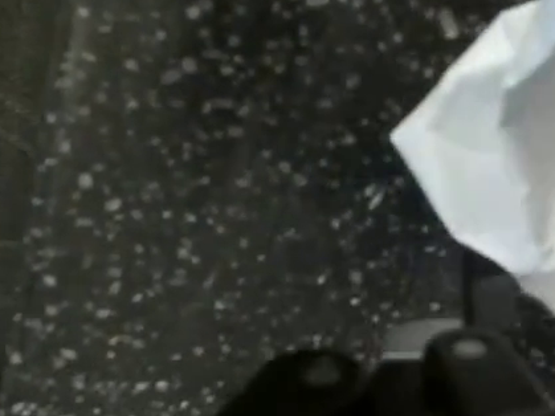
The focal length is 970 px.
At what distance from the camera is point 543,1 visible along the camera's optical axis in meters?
0.150

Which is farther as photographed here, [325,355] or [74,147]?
[74,147]

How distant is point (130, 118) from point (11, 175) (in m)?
1.018

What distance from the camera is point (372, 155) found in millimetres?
168

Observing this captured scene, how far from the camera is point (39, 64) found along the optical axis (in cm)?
108.2

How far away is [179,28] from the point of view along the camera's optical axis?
0.153 metres

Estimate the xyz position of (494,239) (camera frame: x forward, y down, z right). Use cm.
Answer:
(15.8, 0.5, 3.6)

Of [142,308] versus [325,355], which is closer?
[325,355]

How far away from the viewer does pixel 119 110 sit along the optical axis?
160 mm

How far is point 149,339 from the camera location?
18.4cm

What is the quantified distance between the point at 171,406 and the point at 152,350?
0.014 m

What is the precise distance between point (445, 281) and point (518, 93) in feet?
0.147

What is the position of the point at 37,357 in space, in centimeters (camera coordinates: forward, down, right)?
(18.3, 2.6, -4.1)

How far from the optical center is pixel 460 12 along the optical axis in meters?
0.155

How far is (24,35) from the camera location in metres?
1.066

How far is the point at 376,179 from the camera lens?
17.0 centimetres

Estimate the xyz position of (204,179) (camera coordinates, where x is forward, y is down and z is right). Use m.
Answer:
(0.167, -0.005, -0.012)

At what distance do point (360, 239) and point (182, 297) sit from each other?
1.31 inches

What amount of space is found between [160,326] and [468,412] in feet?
0.279
